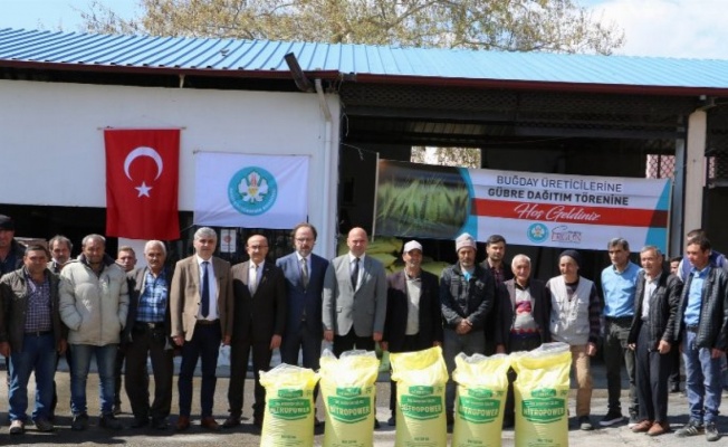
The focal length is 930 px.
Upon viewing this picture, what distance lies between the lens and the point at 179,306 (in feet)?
27.3

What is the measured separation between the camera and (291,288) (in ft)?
28.2

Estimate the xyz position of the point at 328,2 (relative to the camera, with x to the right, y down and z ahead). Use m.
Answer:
(-1.07, -6.74, 28.31)

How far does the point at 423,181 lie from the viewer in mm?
12180

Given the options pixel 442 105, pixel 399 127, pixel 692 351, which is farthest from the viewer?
pixel 399 127

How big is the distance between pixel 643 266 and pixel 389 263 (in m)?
4.70

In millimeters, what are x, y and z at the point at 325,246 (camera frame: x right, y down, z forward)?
(-488, 290, 11742)

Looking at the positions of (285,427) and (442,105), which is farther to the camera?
(442,105)

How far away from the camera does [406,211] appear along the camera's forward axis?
480 inches

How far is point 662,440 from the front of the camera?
8156mm

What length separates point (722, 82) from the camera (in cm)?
1229

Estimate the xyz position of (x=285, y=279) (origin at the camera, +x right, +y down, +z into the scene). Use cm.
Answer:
(-73, 52, 859)

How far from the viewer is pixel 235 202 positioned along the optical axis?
1180cm

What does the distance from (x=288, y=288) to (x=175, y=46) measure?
22.7ft

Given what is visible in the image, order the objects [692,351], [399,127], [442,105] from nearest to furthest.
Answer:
[692,351] < [442,105] < [399,127]

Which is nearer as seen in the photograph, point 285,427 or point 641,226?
point 285,427

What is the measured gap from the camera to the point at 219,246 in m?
12.1

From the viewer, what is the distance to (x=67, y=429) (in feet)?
27.4

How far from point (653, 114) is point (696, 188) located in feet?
3.65

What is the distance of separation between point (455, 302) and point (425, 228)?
3.63 metres

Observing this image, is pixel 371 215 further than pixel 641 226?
Yes

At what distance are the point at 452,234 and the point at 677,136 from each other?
126 inches

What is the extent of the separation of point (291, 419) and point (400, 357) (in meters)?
0.98
